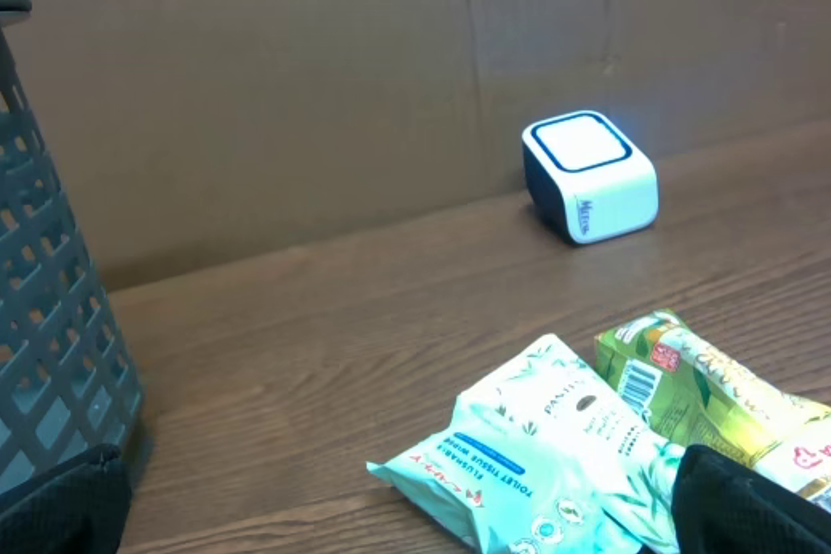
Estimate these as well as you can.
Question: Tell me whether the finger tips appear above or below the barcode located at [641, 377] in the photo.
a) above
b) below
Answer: b) below

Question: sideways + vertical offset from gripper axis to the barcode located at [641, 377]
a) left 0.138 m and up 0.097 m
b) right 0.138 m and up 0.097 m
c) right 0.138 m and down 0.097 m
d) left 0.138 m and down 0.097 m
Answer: c) right 0.138 m and down 0.097 m

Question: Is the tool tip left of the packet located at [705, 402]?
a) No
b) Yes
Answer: b) Yes

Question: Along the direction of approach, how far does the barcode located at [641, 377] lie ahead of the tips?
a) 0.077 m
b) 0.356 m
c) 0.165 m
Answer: c) 0.165 m

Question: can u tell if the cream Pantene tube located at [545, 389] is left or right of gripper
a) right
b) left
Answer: a) right

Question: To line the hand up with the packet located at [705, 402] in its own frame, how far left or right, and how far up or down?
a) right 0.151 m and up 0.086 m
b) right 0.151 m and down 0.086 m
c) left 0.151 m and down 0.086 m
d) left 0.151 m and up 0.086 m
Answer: b) right 0.151 m and down 0.086 m

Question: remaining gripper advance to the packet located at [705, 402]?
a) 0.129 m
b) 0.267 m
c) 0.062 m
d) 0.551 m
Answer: a) 0.129 m

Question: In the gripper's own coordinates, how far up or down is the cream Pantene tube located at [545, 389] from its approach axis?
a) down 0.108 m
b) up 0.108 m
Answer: a) down 0.108 m

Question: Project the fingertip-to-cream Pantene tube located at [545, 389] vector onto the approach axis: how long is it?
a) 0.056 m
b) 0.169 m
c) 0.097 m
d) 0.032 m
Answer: b) 0.169 m

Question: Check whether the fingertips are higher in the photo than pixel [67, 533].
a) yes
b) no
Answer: a) yes

